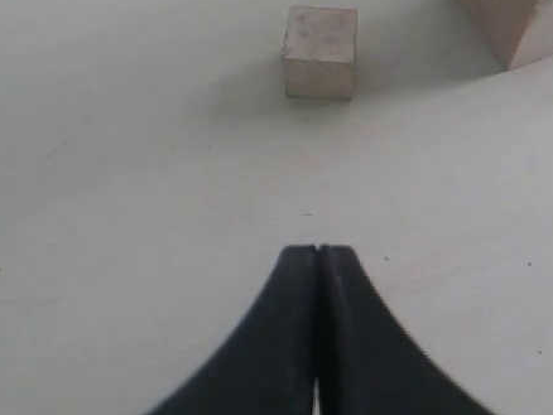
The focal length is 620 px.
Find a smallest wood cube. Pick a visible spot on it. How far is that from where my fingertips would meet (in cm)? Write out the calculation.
Where the fingertips would meet: pixel (325, 292), depth ~ 12.0 cm
Smallest wood cube: pixel (322, 51), depth ~ 34.3 cm
Forward = object depth - fingertip depth = 34.3 - 12.0 = 22.3 cm
Right of the fingertips ~ 0.1 cm
Down from the fingertips ~ -7.4 cm
Straight-line distance = sqrt(forward**2 + right**2 + down**2) = sqrt(22.3**2 + 0.1**2 + (-7.4)**2) = 23.5 cm
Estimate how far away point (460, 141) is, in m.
0.356
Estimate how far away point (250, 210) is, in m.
0.337
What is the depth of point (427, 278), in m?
0.317
